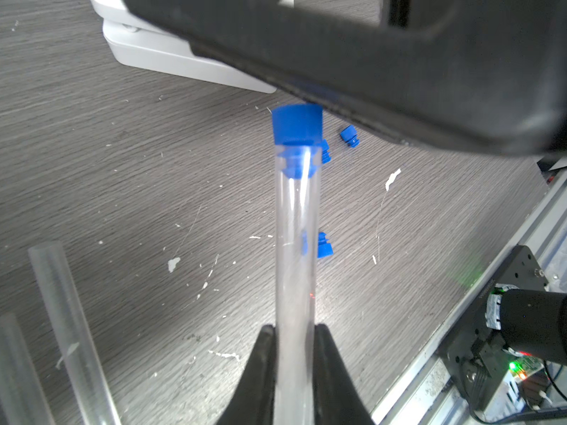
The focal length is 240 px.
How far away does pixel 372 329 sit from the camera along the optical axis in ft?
0.760

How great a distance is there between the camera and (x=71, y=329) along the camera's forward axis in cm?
15.7

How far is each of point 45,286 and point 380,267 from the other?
0.271 meters

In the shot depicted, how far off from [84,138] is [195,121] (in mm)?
82

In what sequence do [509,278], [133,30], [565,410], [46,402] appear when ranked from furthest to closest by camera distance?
1. [509,278]
2. [565,410]
3. [133,30]
4. [46,402]

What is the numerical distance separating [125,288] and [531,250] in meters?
0.477

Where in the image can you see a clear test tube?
[296,239]

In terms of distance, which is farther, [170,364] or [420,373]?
[420,373]

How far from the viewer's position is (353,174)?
0.259m

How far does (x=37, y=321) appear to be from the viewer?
0.152 m

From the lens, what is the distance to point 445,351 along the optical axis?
246mm

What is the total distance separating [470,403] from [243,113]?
1.163 ft

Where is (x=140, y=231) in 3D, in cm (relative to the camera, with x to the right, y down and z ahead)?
(-10.7, 1.3, 18.0)

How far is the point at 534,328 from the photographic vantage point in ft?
0.742

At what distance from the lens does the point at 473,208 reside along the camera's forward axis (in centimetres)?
31.6

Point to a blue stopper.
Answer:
[296, 123]

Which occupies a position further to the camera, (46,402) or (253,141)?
(253,141)

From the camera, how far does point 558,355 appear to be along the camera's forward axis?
0.694ft

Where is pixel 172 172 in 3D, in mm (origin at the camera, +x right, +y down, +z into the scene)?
(-91, -31, 195)
